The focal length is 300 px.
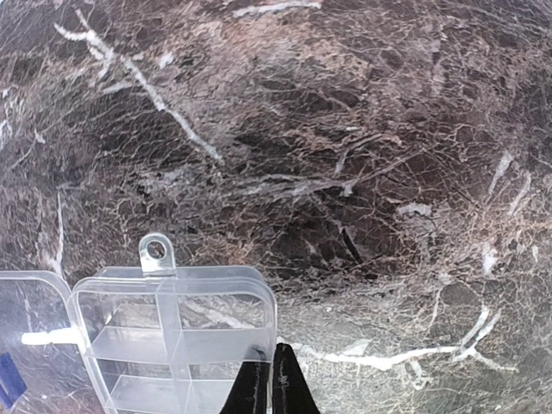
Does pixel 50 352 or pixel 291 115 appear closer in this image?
pixel 291 115

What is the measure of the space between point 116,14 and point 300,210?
156 mm

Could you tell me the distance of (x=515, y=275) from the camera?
0.107m

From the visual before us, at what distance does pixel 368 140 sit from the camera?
11.7 centimetres

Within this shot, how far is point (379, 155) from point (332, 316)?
7.3cm

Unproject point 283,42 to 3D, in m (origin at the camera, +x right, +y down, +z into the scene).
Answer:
(0.007, -0.075, 0.120)

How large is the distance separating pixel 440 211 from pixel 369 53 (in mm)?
76

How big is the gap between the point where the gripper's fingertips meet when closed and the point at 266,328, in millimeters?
29

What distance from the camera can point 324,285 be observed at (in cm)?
12.4

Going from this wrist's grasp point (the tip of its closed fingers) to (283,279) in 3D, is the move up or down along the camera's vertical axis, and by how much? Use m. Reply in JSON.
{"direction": "up", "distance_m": 0.021}

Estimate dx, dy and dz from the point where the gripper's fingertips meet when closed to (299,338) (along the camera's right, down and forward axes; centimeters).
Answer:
(1.4, 0.8, 3.3)

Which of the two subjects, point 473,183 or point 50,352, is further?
point 50,352

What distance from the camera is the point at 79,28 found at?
0.139 metres

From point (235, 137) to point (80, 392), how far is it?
0.665 feet

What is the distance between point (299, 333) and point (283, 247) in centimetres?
4.2

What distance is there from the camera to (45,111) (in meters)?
0.146

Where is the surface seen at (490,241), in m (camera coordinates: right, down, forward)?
(0.102, 0.016, 0.109)

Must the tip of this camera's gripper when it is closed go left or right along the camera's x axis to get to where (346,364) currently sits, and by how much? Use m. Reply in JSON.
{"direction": "right", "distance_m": 0.037}

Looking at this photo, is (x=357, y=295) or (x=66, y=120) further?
(x=66, y=120)

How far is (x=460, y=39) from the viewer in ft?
0.343

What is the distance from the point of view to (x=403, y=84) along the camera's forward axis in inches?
4.41

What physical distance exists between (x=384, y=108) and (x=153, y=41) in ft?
0.390

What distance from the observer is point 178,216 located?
0.133m

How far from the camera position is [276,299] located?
0.418ft

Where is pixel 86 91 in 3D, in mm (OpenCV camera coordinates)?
(-104, -67, 139)
